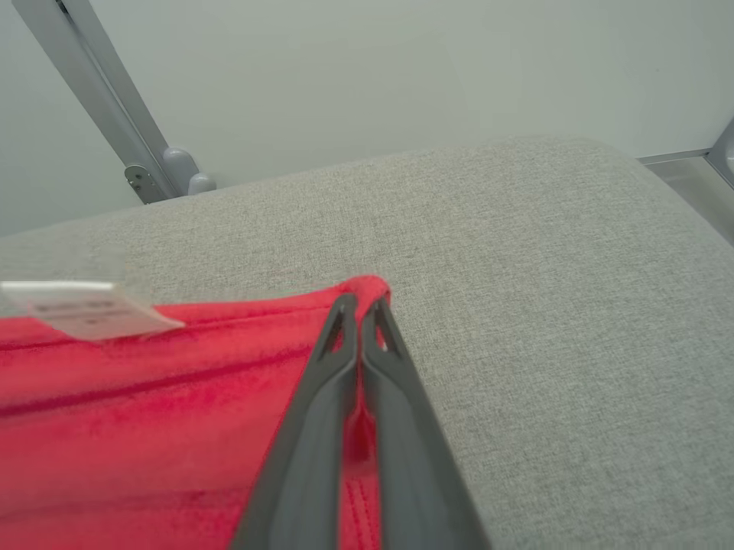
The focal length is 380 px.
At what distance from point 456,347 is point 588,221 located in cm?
12.9

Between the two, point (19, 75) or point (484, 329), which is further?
point (19, 75)

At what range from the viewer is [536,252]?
0.23m

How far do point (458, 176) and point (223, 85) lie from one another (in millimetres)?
374

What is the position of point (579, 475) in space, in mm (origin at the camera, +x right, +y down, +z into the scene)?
(86, 82, 155)

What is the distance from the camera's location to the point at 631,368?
0.599 ft

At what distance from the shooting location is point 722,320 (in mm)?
200

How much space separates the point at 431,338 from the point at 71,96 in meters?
0.55

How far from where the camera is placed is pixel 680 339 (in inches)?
7.56

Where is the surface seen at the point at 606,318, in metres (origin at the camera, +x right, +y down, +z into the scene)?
(0.123, 0.023, 0.198)

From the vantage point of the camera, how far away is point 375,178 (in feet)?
0.94

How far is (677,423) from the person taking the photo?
0.17 meters

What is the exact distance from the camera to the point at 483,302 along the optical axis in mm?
205

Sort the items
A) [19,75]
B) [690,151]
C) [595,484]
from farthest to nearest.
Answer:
[690,151] → [19,75] → [595,484]

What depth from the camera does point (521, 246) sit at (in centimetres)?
23.0

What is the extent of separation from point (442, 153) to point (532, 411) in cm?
20.8

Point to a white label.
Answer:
(86, 308)

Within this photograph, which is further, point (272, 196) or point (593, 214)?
point (272, 196)
